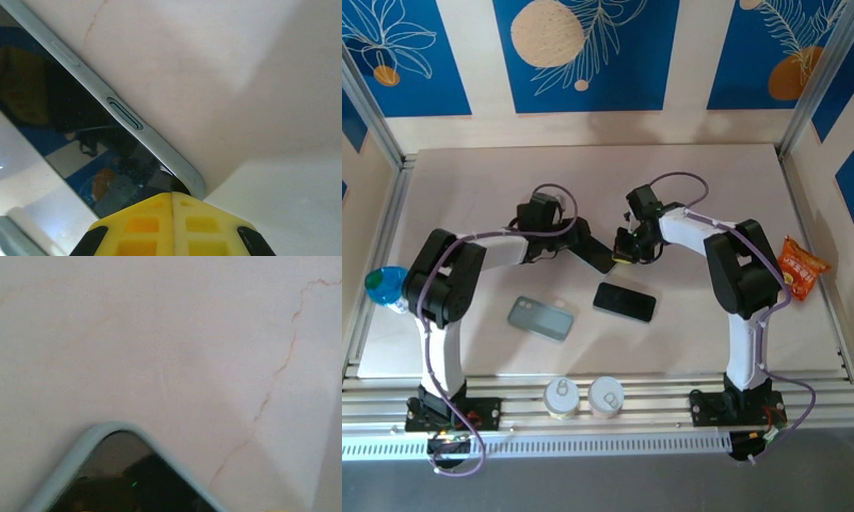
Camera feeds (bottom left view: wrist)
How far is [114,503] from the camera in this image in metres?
0.108

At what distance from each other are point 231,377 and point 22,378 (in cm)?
8.8

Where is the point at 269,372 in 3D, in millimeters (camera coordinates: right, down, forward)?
(48, -6, 173)

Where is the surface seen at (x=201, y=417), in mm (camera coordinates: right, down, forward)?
(12, 13, 142)

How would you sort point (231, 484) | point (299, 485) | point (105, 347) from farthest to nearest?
point (299, 485) → point (231, 484) → point (105, 347)

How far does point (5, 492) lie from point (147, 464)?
0.143ft

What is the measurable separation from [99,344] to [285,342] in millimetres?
106

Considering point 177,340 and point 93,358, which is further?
point 177,340

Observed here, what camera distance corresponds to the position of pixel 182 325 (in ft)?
0.465

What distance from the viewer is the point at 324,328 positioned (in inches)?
8.31

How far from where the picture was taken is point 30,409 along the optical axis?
0.336 feet

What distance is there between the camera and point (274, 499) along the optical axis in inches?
6.51

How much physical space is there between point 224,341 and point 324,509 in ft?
0.371

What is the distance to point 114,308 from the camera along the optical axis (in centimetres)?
12.3

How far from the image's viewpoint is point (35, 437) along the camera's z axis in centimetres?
10.2

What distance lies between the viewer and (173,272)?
142 millimetres

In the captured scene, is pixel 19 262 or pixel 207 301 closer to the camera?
pixel 19 262

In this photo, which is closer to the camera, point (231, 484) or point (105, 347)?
point (105, 347)

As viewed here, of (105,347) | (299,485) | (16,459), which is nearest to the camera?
(16,459)

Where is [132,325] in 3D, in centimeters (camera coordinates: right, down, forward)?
(-1.4, -2.1, 12.7)

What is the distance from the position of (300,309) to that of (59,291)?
0.137 metres

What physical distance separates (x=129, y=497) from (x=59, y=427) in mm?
32

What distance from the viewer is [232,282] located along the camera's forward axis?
16.4cm
